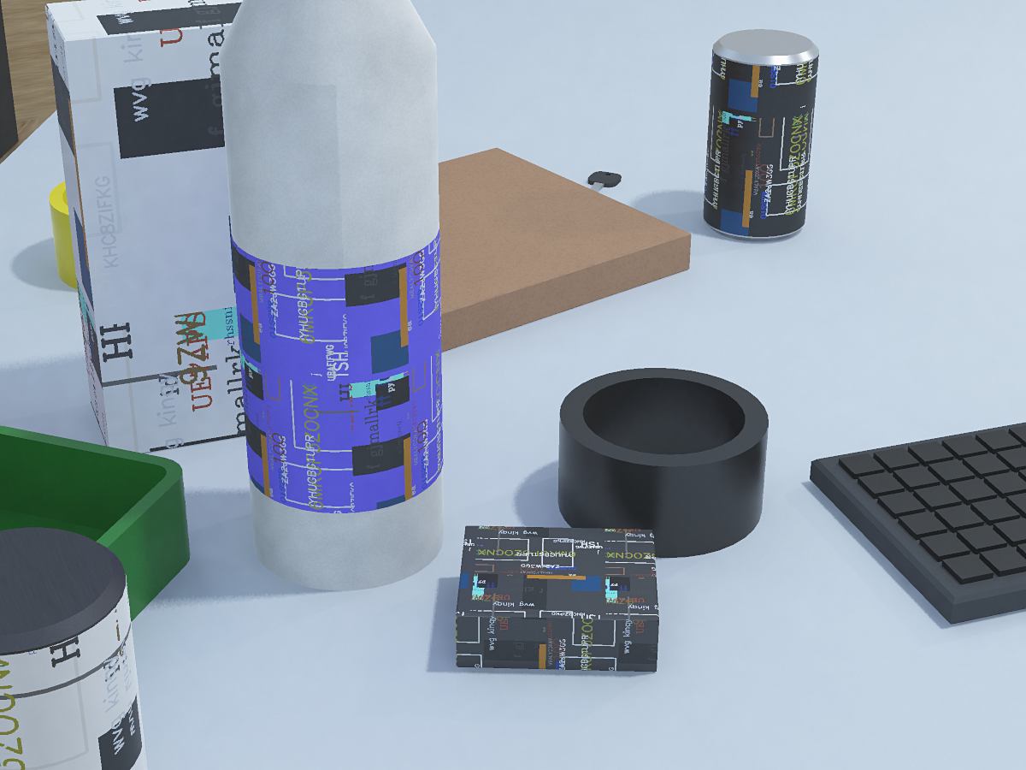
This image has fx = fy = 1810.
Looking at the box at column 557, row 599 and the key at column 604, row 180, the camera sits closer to the box.
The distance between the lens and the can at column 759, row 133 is 1120 millimetres.
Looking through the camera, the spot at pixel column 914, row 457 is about 881 millimetres away.
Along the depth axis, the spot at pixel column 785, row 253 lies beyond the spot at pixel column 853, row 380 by 155 millimetres.
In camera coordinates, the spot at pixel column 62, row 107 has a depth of 854 millimetres.
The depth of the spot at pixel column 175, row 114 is 839 millimetres.
